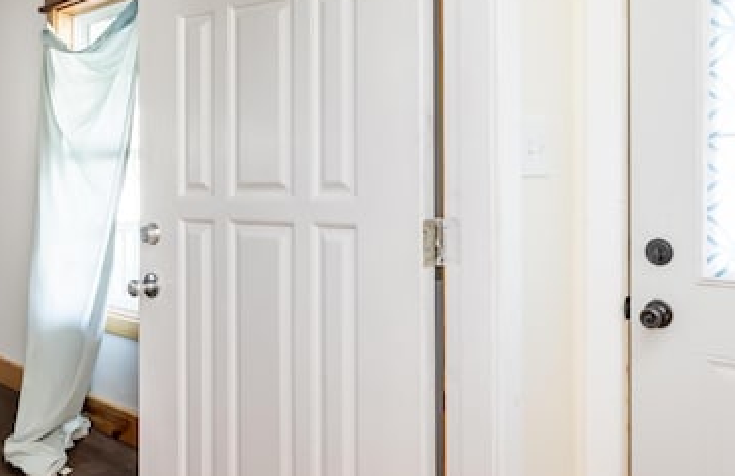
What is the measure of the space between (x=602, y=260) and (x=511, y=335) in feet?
1.00

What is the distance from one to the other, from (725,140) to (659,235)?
0.25m

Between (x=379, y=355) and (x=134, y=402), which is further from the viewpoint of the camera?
(x=134, y=402)

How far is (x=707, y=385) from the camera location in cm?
134

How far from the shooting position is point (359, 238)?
1457mm

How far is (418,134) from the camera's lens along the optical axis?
4.41ft

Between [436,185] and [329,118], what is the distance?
0.29m

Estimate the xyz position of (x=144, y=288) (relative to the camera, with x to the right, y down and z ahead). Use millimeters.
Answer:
(-591, 130, 1886)

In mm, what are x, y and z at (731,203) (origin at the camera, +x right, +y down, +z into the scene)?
(755, -69, 1285)

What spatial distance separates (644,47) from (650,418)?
2.68 ft

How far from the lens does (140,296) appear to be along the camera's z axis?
6.29ft

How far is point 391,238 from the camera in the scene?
1.41m

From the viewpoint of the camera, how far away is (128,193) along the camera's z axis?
3.31 m

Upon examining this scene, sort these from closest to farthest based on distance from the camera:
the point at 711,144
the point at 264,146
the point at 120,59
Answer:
the point at 711,144, the point at 264,146, the point at 120,59

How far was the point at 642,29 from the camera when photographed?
1358mm

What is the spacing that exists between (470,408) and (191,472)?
2.81ft

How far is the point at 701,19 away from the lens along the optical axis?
1.28 metres

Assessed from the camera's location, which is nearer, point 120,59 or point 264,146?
point 264,146

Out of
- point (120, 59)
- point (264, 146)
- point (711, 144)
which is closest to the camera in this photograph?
point (711, 144)

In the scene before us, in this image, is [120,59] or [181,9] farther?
[120,59]

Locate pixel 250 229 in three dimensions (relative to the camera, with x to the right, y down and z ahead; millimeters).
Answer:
(-278, -24, 1652)

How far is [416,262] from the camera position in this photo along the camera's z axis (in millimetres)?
1378

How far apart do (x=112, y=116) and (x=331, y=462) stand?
2.07m
